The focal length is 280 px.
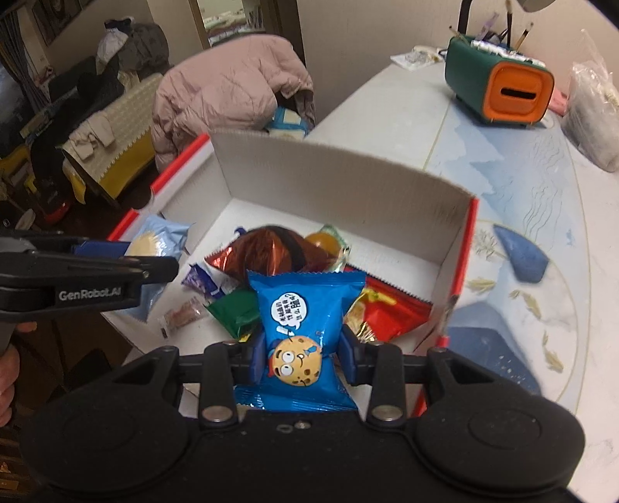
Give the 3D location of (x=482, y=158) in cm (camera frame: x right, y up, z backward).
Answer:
(27.9, 16.4, -36.5)

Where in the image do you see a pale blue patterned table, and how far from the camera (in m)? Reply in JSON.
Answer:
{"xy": [522, 194], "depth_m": 0.322}

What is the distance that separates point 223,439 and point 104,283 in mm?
96

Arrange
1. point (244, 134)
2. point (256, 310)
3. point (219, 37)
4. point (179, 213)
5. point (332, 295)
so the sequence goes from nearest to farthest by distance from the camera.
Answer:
point (332, 295), point (256, 310), point (244, 134), point (179, 213), point (219, 37)

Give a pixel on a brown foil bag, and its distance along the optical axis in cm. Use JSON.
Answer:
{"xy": [271, 252], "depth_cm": 22.0}

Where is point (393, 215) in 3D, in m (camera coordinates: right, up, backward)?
(0.085, 0.045, -0.261)

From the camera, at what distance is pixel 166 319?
0.283m

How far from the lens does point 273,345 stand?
129 millimetres

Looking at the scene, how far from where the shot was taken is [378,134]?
40.9 centimetres

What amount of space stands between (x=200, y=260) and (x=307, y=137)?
9.96 inches

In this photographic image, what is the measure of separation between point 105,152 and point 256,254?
1519 millimetres

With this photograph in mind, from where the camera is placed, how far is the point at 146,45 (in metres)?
1.109

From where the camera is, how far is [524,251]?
0.277 metres

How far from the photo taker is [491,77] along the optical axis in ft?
1.034

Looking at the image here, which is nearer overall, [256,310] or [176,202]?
[256,310]

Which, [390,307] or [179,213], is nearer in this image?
[390,307]

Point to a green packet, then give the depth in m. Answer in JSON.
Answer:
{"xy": [236, 313], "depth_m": 0.245}

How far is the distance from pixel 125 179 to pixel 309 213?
1.554 metres

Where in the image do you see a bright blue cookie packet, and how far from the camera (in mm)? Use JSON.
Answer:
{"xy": [306, 321], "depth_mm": 133}

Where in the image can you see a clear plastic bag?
(592, 108)

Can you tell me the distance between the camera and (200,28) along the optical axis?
1.360 meters

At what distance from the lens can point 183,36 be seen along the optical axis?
4.260 feet
